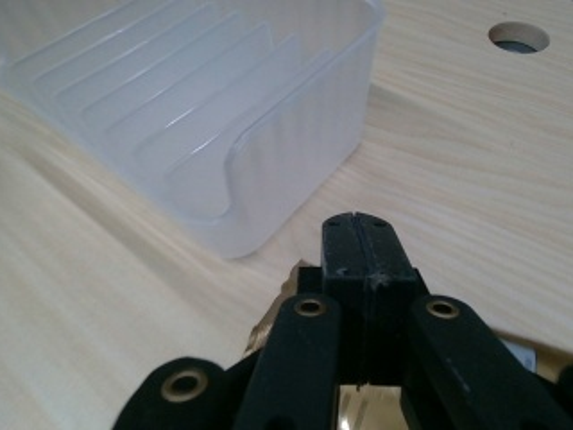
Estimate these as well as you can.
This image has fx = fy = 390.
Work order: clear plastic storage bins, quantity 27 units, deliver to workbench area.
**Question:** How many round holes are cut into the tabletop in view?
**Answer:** There is one round hole in view.

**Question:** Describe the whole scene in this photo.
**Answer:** A translucent plastic container with ridges inside sits on a pale wooden surface that has a round hole in it. In the foreground is a closed black gripper, with something shiny and gold-coloured partly hidden behind and beneath it.

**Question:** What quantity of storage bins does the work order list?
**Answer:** 27 units

**Question:** Which is further off, the surface at (99, 226) or the container at (294, 135)? Format: JSON
**Answer:** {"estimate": "surface at (99, 226)"}

**Question:** Distance between the container at (294, 135) and the surface at (51, 67) please
(Unit: cm) Format: JSON
**Answer:** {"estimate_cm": 19.4}

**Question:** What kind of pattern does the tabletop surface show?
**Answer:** It has a light wood-grain pattern of fine streaks.

**Question:** The surface at (464, 77) closer than 50 cm to the lens? Format: JSON
**Answer:** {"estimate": true}

